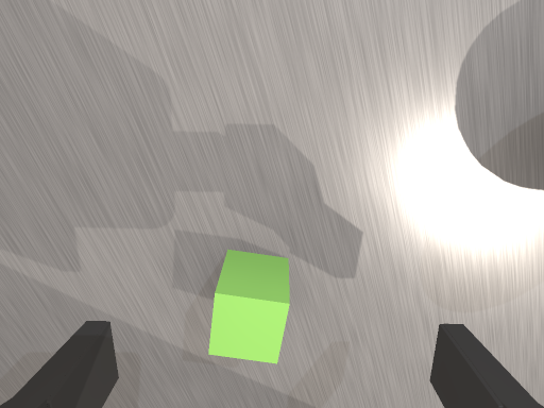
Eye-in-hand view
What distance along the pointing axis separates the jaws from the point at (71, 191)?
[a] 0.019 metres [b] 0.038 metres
[b] 0.038 metres
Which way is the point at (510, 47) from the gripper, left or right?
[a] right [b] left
[a] right
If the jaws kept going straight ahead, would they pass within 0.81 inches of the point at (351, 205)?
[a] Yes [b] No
[b] No
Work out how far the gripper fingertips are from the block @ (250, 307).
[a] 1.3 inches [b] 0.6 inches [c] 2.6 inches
[b] 0.6 inches
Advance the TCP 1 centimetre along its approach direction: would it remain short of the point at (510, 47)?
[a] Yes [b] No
[a] Yes
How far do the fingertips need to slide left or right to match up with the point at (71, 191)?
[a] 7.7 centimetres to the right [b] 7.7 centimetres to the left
[b] 7.7 centimetres to the left
